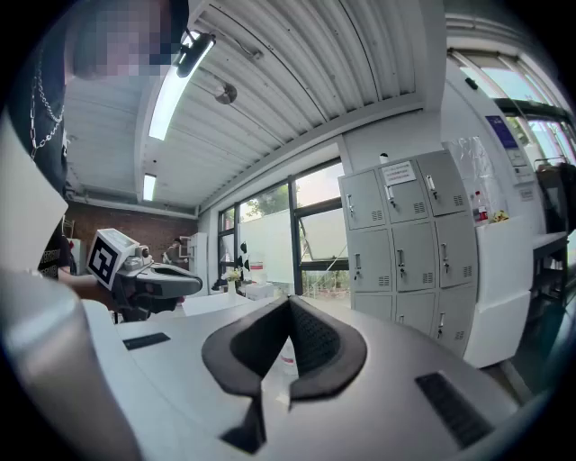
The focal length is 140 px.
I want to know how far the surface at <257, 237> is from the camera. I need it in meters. 2.73
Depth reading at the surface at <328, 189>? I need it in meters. 1.95
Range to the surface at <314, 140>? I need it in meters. 1.63
